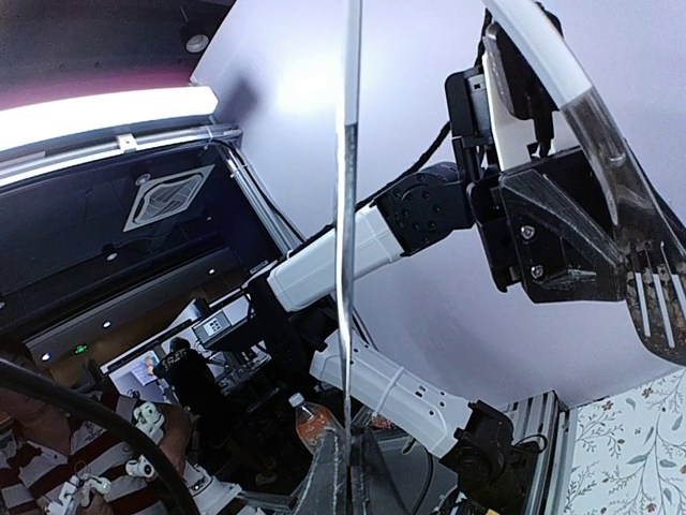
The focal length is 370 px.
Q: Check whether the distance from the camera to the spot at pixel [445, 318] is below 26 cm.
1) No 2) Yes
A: 1
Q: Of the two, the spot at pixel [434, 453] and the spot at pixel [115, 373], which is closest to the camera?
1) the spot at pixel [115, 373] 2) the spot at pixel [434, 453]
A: 2
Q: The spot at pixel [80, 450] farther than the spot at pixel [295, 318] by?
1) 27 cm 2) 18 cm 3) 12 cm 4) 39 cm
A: 1
